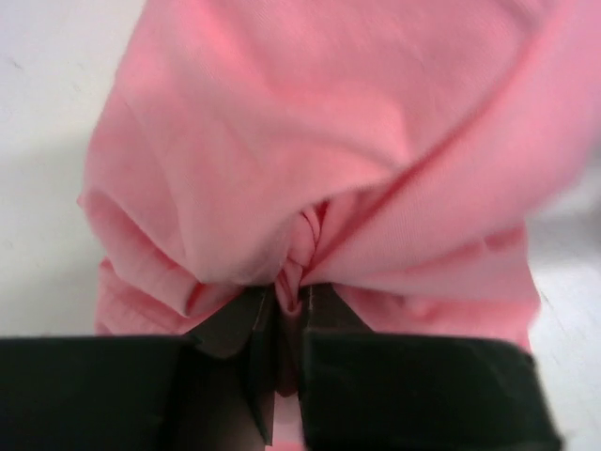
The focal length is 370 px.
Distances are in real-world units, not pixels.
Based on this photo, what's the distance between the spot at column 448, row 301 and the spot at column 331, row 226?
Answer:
0.062 m
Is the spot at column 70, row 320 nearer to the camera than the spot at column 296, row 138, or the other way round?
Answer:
the spot at column 296, row 138
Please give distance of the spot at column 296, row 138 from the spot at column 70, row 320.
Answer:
0.143 m
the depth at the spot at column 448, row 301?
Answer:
0.153 m
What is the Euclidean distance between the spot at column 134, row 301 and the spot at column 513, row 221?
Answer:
0.159 m
